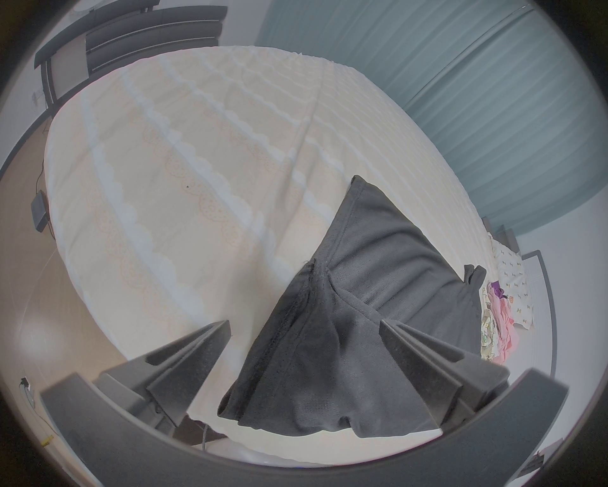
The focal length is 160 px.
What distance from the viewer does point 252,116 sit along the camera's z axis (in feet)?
0.59

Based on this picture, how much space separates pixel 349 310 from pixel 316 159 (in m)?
0.18

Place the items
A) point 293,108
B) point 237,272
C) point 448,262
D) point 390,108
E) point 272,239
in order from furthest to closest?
point 390,108
point 448,262
point 293,108
point 272,239
point 237,272

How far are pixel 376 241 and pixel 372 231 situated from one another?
0.50 inches

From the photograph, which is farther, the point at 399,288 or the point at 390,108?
the point at 390,108

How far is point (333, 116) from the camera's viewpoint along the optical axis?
268 mm

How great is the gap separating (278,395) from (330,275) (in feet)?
0.33

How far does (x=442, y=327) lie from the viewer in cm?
20.4

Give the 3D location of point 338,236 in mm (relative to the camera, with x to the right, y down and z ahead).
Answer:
(35, -7, 162)

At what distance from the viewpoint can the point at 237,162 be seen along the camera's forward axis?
0.482ft

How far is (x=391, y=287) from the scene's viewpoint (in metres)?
0.17

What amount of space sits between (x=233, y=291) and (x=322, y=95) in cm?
42.9

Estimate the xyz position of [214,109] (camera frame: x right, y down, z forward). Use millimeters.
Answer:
(-114, -172, 158)

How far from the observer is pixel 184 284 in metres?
0.10

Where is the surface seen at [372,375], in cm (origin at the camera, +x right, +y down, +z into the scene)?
(6.5, 12.5, 12.3)

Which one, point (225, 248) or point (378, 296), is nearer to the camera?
point (225, 248)

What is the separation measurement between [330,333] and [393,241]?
14.4cm

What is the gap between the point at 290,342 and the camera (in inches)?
4.12

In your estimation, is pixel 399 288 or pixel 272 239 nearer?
pixel 272 239

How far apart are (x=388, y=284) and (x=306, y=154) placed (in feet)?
0.61

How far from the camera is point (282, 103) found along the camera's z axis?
0.22 metres

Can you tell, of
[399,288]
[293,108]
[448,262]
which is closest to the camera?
[399,288]

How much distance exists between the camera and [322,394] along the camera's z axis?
0.10 meters
